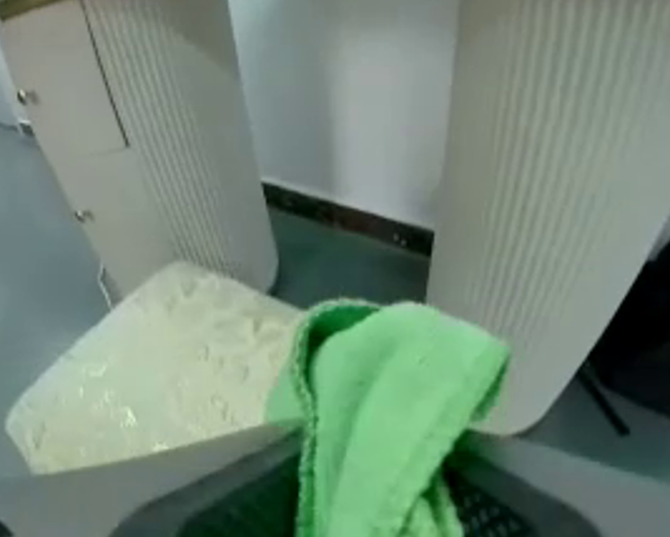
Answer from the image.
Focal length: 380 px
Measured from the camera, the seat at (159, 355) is 31.1 centimeters away.
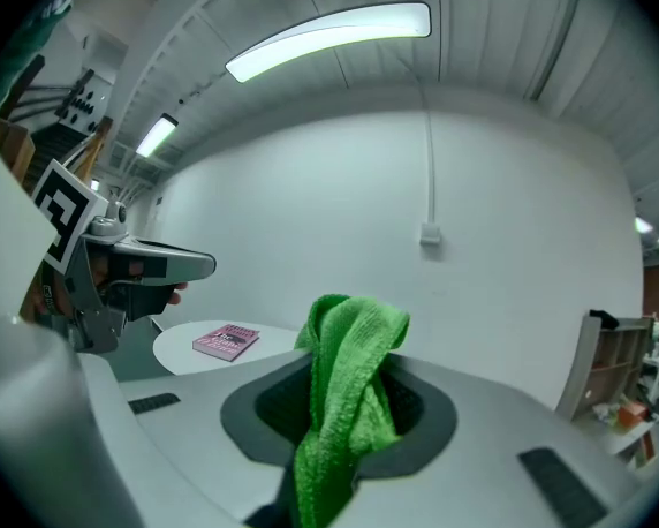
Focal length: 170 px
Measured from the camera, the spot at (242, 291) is 108.5 centimeters away.
